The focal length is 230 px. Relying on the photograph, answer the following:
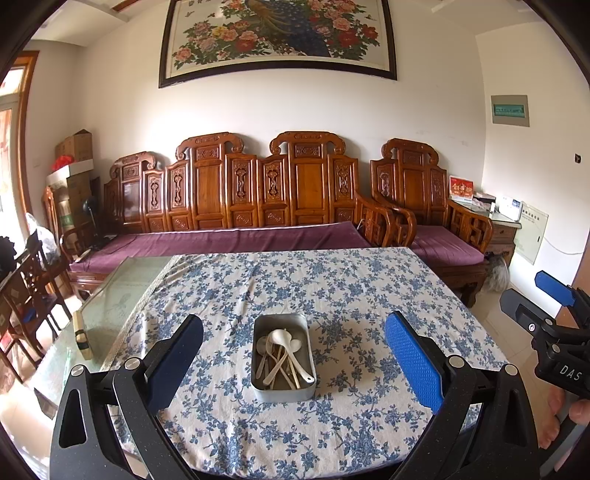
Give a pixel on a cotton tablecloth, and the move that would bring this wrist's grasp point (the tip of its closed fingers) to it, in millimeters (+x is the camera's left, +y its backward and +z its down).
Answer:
[332, 288], offset (-120, -587, 84)

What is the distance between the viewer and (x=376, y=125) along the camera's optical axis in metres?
1.417

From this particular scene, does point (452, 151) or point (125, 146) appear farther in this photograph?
point (452, 151)

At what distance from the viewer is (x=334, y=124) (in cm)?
142.0

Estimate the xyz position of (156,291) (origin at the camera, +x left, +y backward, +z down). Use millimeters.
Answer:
(485, -682, 142)

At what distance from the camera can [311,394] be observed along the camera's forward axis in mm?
371

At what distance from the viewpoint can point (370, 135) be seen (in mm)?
1450

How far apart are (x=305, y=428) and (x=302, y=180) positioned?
1431mm

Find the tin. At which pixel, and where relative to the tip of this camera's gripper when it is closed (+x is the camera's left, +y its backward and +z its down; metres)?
(283, 356), offset (0.024, -0.323, 0.192)

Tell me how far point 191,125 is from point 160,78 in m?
0.556

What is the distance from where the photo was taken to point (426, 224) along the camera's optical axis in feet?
5.166

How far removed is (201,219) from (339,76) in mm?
1456

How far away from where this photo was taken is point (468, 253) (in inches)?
43.10

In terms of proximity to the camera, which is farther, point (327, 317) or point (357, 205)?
point (357, 205)

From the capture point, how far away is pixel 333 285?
727 millimetres

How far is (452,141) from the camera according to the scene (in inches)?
56.31

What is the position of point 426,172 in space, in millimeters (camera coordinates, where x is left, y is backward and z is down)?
(-1035, -1491, -615)

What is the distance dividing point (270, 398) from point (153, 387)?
37.3 cm

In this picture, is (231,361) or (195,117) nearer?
(231,361)
